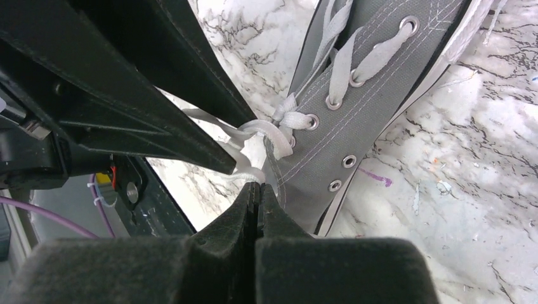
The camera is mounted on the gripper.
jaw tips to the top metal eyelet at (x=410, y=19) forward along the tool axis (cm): 4.9
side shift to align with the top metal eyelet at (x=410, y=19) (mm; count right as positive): 71
